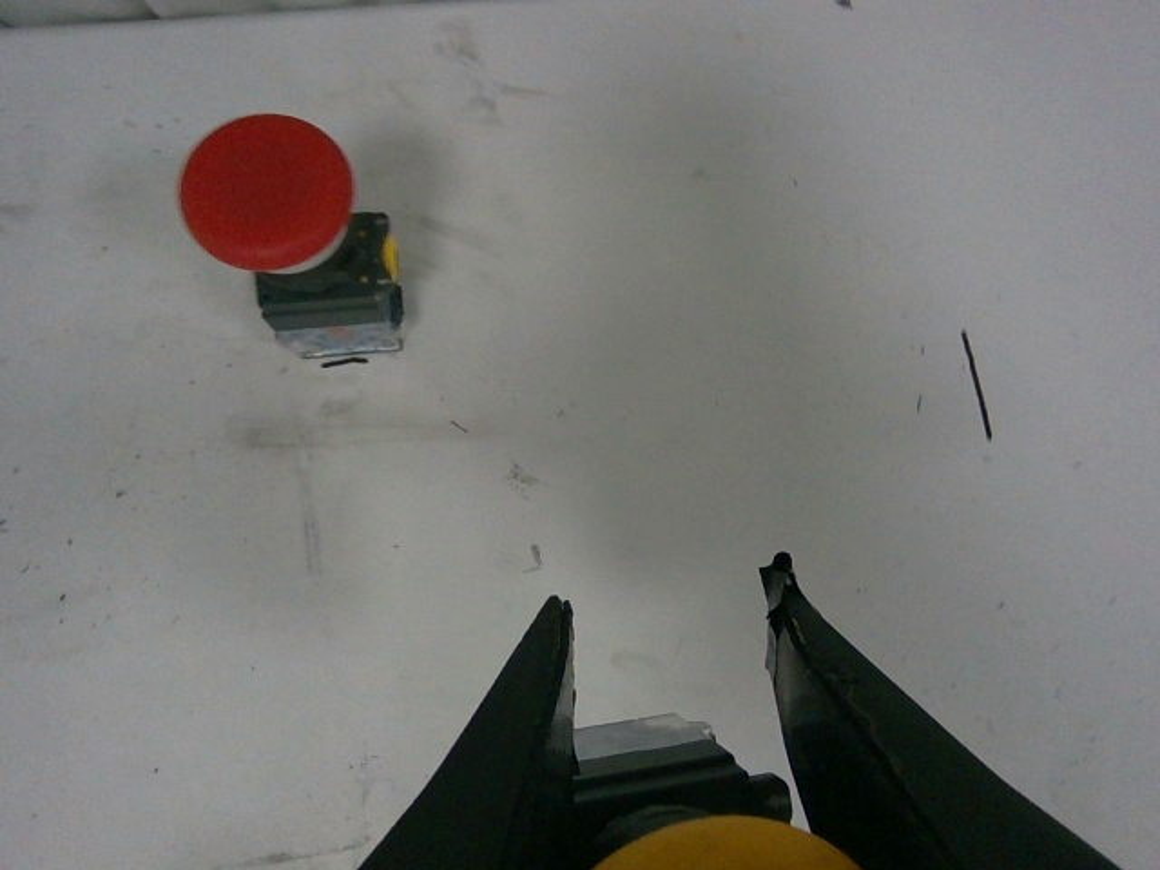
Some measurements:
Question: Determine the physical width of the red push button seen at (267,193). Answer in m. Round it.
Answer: approximately 0.04 m

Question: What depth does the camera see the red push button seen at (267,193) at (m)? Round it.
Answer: approximately 0.16 m

